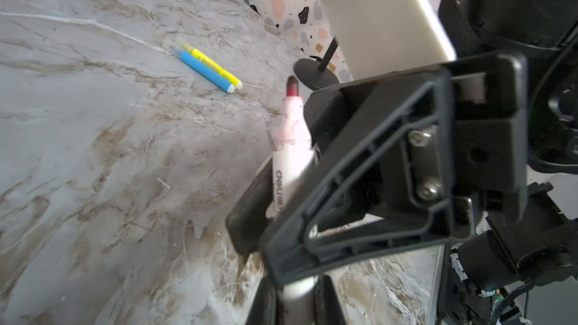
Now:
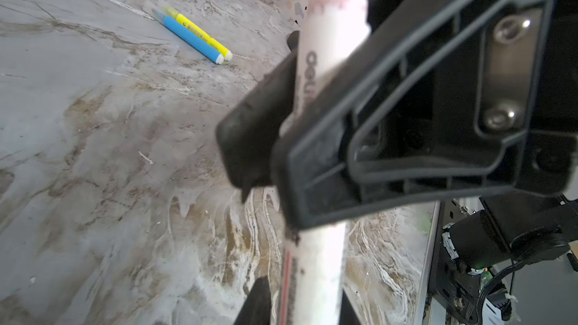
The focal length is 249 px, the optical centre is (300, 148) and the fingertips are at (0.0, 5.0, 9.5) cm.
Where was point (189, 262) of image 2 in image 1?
[202, 282]
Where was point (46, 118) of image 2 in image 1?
[77, 149]
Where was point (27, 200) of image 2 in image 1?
[59, 224]
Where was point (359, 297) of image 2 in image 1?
[367, 319]
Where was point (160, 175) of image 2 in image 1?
[176, 199]
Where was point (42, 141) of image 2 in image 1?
[73, 170]
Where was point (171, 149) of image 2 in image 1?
[186, 174]
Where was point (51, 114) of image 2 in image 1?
[81, 145]
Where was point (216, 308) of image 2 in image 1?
out of view
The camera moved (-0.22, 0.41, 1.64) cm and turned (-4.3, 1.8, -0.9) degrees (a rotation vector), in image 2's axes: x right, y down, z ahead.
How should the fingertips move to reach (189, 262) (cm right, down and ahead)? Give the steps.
In image 1: (202, 282)
Lens distortion: small
Without the rotation = (202, 282) rotated by (4.3, -1.8, 0.9) degrees = (195, 259)
Parallax in x = 195 - 189 = 6 px, too small to triangulate
Depth ~ 20.5 cm
Right of the camera ~ -9.2 cm
Down from the camera ~ 8.8 cm
Offset = (right, down, depth) - fingertips = (-9.2, 8.8, 20.5) - (0.0, 5.0, 9.5) = (-9.2, 3.8, 11.0) cm
Between the fingers? no
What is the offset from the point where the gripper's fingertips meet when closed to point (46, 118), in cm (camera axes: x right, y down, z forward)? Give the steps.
In image 1: (77, 149)
Lens distortion: small
Without the rotation = (77, 149) rotated by (4.3, -1.8, 0.9) degrees = (62, 126)
Parallax in x = 62 - 46 = 16 px
Pixels from centre = 62 - 300 = -238 px
Depth = (focal length * move right - pixels from centre * move ahead) / parallax = (249 * (-0.22) - (-238) * 1.64) / 16 = (-54.78 - (-390.32)) / 16 = 335.54 / 16 = 21.0 cm
Right of the camera = (x - centre x) * depth / focal length = (46 - 300) * 21.0 / 249 = -21.4 cm
Down from the camera = (y - centre y) * depth / focal length = (118 - 148) * 21.0 / 249 = -2.5 cm
Offset = (right, down, depth) - fingertips = (-21.4, -2.5, 21.0) - (0.0, 5.0, 9.5) = (-21.4, -7.5, 11.5) cm
Between the fingers? no
